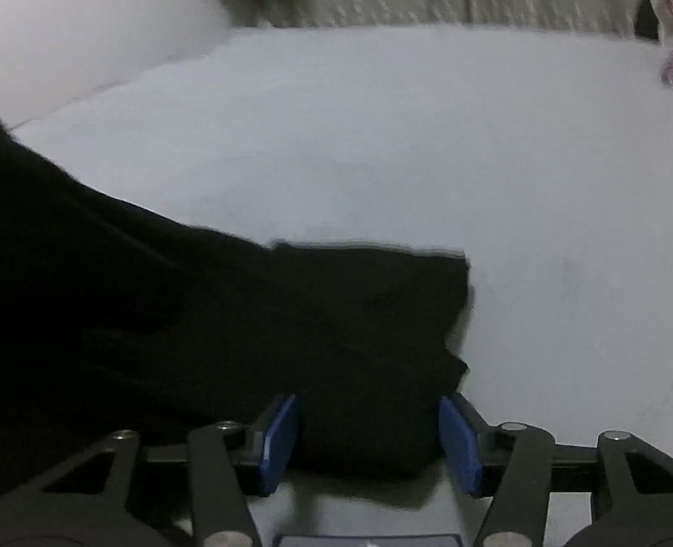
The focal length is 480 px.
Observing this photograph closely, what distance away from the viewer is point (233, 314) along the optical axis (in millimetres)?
198

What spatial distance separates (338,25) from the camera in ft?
7.75

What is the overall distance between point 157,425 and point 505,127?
41.1 centimetres

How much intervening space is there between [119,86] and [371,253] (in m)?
1.19

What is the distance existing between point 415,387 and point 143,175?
1.331 ft

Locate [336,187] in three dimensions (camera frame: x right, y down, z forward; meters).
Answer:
(-0.001, -0.066, 0.363)

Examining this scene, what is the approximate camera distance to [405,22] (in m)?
2.19

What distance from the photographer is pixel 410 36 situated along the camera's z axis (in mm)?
1075

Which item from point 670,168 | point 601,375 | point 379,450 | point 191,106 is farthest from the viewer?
point 191,106

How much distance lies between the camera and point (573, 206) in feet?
0.97

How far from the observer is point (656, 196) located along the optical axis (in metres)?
0.29

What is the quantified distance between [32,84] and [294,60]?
4.434ft

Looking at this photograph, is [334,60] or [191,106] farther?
[334,60]

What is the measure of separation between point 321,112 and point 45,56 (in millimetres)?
1719

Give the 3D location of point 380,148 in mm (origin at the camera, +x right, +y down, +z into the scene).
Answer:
(39, -114, 423)

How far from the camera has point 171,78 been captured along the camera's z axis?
1.03 meters

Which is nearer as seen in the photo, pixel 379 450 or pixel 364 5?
pixel 379 450

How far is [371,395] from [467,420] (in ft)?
0.19

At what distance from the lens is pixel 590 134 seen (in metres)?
0.41

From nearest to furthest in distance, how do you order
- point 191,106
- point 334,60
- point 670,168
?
point 670,168, point 191,106, point 334,60

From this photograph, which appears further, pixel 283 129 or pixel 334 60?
pixel 334 60

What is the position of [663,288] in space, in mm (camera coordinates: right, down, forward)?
(175, 7, 214)

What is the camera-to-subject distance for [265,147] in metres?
0.47
